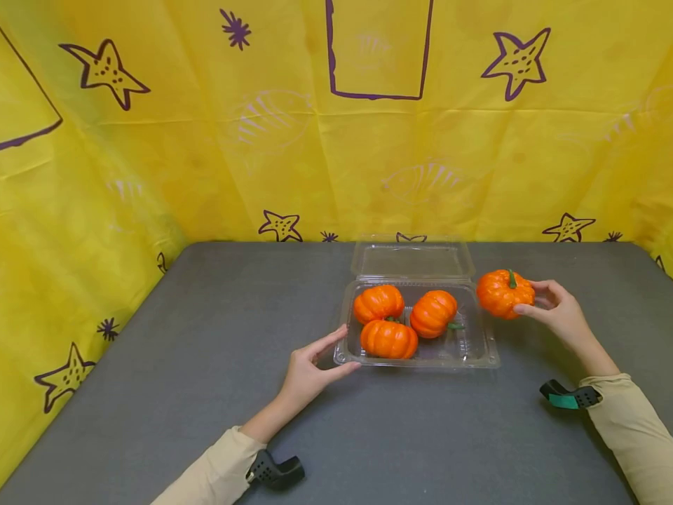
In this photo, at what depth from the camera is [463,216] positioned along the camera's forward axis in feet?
2.164

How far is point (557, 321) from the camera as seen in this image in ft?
1.305

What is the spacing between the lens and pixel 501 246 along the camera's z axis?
666mm

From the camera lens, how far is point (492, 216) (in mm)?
649

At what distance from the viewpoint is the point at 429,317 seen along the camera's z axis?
47.4 cm

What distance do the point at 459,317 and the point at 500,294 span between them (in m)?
0.120

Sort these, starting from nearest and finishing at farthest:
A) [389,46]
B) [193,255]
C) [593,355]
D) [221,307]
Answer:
[593,355] < [389,46] < [221,307] < [193,255]

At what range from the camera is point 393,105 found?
0.517m

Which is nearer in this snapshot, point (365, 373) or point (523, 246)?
point (365, 373)

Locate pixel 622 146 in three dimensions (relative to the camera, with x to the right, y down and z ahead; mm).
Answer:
(494, -204, 500)

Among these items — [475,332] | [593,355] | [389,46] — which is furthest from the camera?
[475,332]

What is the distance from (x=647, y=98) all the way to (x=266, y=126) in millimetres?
624

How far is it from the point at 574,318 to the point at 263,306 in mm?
501

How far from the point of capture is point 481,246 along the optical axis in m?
0.674

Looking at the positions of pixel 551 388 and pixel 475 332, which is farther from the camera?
pixel 475 332

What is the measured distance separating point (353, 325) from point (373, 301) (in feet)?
0.224

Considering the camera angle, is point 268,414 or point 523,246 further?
point 523,246

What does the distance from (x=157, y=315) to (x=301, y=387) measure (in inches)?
13.77

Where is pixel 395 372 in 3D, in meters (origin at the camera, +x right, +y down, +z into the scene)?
(0.091, 0.204, 0.493)

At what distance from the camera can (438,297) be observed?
0.487 m

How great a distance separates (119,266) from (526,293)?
660 millimetres

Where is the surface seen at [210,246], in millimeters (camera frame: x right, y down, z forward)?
(-278, -16, 779)

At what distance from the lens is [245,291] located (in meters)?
0.654
